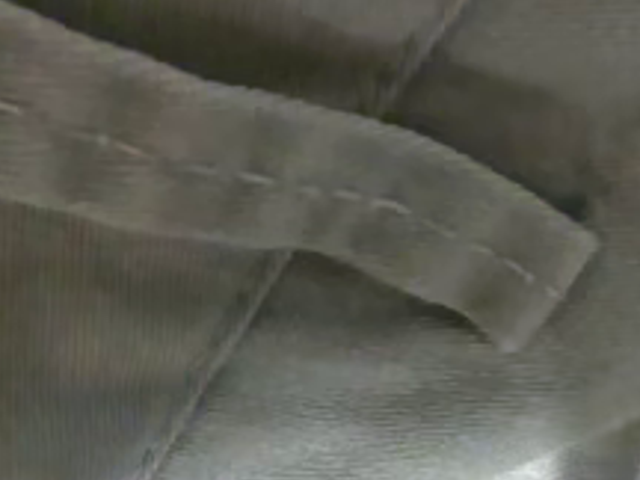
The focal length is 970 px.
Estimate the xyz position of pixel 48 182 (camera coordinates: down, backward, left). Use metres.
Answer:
(-0.004, -0.073, 0.020)

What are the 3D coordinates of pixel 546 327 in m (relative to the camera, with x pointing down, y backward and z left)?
(0.008, -0.088, -0.021)

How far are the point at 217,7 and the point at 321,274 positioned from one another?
0.080 ft

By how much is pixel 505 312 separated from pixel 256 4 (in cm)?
3.5

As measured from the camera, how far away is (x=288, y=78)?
0.076m

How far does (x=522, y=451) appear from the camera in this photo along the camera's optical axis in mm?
95

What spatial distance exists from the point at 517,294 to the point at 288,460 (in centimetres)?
2.7

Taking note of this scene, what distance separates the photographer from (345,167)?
0.253ft

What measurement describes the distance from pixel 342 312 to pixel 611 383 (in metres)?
0.029

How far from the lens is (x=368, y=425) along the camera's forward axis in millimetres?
90

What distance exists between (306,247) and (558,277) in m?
0.023

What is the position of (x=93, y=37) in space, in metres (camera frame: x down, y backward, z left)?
(-0.014, -0.071, 0.016)

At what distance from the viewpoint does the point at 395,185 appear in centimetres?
7.9

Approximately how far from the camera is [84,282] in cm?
7.9

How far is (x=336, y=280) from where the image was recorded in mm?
84

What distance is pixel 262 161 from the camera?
76 millimetres

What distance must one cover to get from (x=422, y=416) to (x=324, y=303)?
0.016m

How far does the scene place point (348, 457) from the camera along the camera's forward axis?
0.299 feet
